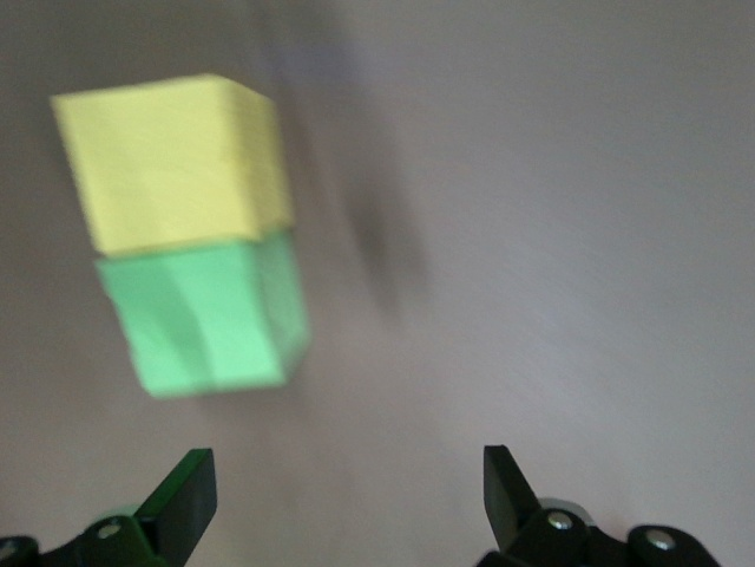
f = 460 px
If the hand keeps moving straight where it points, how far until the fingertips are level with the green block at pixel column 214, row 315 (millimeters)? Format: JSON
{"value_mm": 23}
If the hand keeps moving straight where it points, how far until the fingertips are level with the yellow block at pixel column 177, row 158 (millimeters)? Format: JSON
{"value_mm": 16}
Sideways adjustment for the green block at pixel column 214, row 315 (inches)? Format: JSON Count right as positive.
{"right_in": -2.2}
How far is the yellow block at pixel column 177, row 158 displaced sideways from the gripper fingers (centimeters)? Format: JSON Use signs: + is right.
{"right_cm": -6.3}
